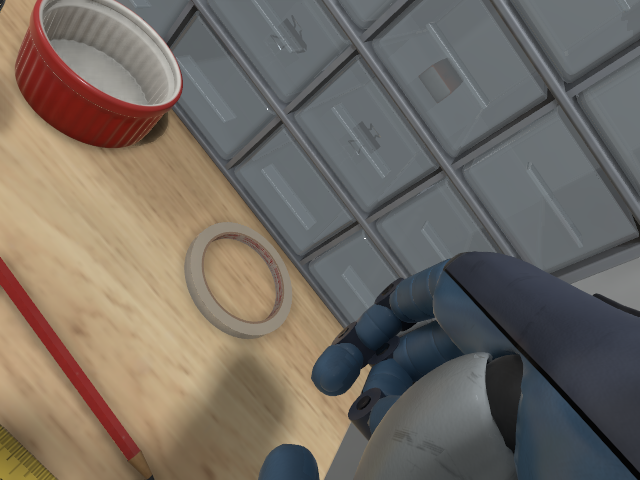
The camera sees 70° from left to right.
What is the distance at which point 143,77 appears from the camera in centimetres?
32.9

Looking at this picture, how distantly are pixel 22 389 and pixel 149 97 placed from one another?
0.691 feet

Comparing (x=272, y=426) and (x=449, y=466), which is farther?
(x=272, y=426)

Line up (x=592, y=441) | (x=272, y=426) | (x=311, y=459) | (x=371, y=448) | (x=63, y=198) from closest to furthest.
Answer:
1. (x=592, y=441)
2. (x=371, y=448)
3. (x=311, y=459)
4. (x=63, y=198)
5. (x=272, y=426)

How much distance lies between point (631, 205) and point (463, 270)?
0.667 ft

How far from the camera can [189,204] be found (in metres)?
0.326

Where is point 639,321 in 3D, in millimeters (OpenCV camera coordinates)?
(50, 13, 71)

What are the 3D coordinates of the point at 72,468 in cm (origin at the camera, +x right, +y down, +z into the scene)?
(-11.2, 10.3, 20.6)

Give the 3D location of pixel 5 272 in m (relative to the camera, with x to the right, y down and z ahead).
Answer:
(-0.149, 0.015, 0.216)

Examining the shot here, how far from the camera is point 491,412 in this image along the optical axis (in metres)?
0.073

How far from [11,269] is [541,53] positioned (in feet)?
0.989

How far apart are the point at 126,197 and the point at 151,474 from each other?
0.163 meters

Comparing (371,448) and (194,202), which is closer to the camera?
(371,448)

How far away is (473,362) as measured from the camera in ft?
0.259

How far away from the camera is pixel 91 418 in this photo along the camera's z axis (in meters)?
0.220

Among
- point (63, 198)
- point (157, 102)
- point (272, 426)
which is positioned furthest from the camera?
point (157, 102)

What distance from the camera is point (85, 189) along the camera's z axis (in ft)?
0.899

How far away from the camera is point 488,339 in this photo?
3.38 inches

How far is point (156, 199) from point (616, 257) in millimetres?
290

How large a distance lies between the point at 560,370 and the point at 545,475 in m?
0.014

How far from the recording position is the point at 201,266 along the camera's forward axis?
0.298 m

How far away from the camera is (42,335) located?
216mm

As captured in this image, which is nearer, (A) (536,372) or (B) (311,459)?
(A) (536,372)
